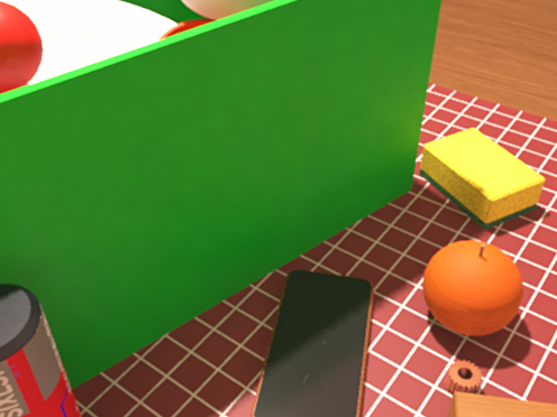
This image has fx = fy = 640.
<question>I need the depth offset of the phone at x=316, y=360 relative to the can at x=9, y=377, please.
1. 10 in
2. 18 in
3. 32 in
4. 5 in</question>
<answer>4</answer>
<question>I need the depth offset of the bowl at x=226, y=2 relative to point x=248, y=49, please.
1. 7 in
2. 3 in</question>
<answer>2</answer>
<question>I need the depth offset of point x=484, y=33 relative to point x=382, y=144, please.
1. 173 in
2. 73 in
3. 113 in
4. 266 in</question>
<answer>2</answer>
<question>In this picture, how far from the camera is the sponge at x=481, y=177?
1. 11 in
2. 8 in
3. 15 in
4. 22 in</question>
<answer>4</answer>
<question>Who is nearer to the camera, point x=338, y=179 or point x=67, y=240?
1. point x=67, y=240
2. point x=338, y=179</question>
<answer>1</answer>
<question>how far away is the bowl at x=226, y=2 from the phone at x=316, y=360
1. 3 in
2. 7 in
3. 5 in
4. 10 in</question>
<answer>4</answer>
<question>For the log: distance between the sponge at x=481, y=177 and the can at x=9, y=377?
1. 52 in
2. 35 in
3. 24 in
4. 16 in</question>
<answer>4</answer>
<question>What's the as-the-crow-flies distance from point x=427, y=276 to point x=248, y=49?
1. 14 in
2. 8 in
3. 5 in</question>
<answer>2</answer>
